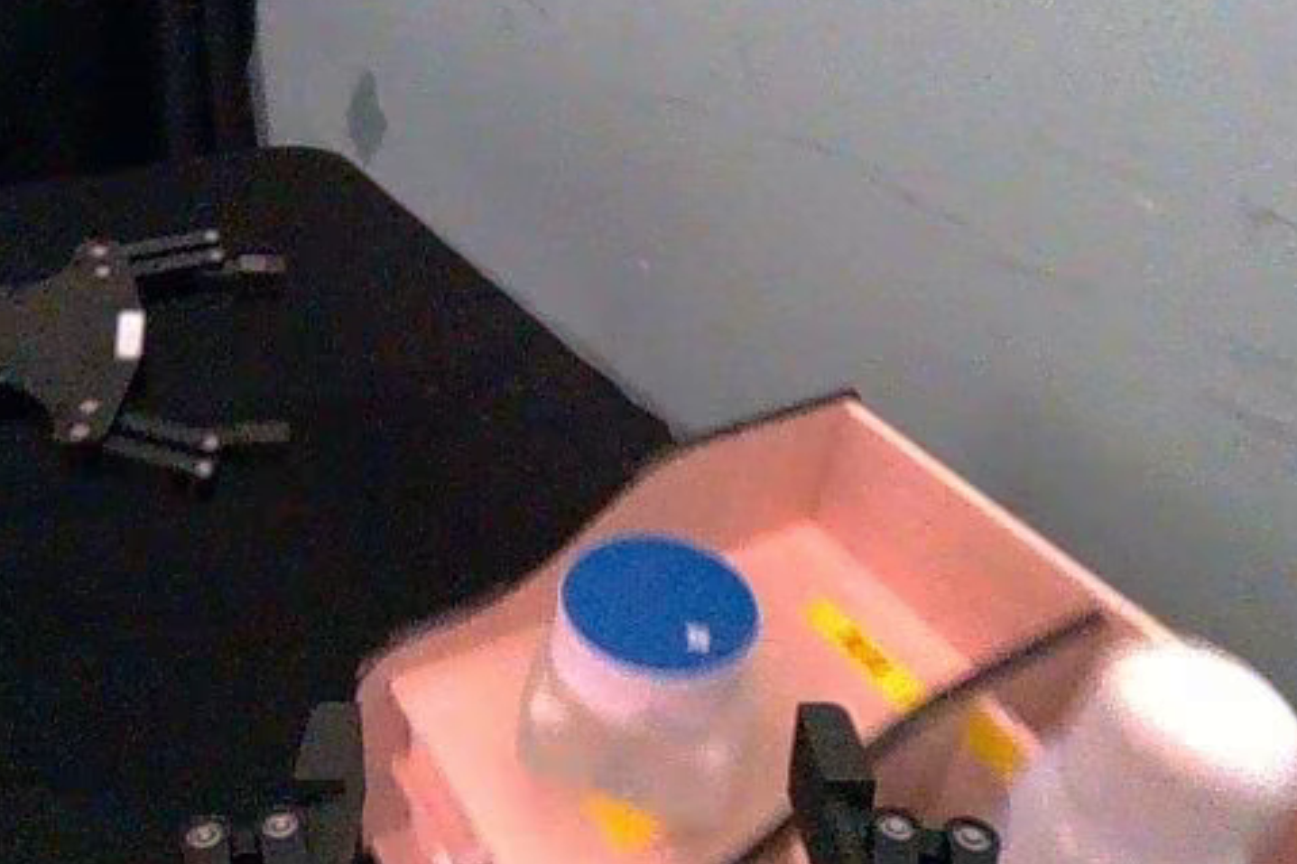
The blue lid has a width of 4.8 cm.
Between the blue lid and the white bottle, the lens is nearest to the white bottle.
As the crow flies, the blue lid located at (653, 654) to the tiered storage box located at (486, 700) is 8.7 cm.
